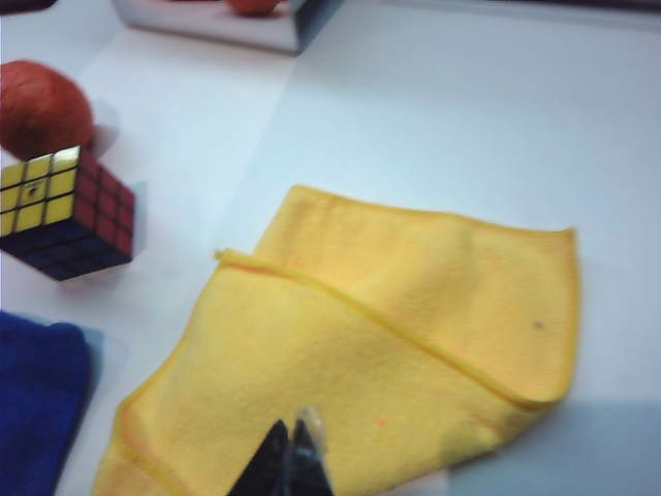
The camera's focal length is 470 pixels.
Query: The yellow rag is the goal: which vertical direction on screen gets the cube @ (67, 212) there?
A) up B) down
Result: B
Query: Which horizontal direction in the frame leads the yellow rag to the blue cloth @ (44, 361)?
A) right B) left
Result: B
Query: right or left: which way should the cube @ (67, 212) be moved, in this photo, to come into line with the gripper?
A) right B) left
Result: A
Query: If the gripper moves 9 cm forward, will its fingertips overshoot the cube @ (67, 212)?
A) No B) Yes
Result: A
